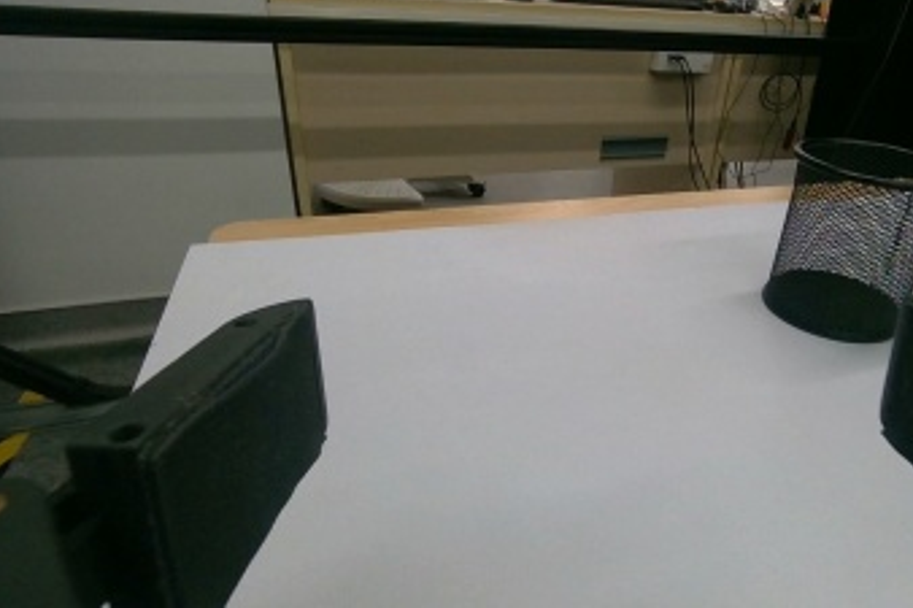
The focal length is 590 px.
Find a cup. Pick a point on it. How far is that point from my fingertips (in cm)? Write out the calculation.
Where the fingertips would meet: pixel (591, 322), depth ≈ 11.4 cm
Cup: pixel (871, 193), depth ≈ 30.0 cm
Forward = object depth - fingertip depth = 30.0 - 11.4 = 18.6 cm
Right of the fingertips ≈ 16.0 cm
Down from the fingertips ≈ -5.4 cm
Straight-line distance = √(forward² + right² + down²) = √(18.6² + 16.0² + (-5.4)²) = 25.1 cm
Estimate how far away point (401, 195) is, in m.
1.998
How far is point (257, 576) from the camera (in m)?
0.188
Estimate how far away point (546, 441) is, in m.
0.253
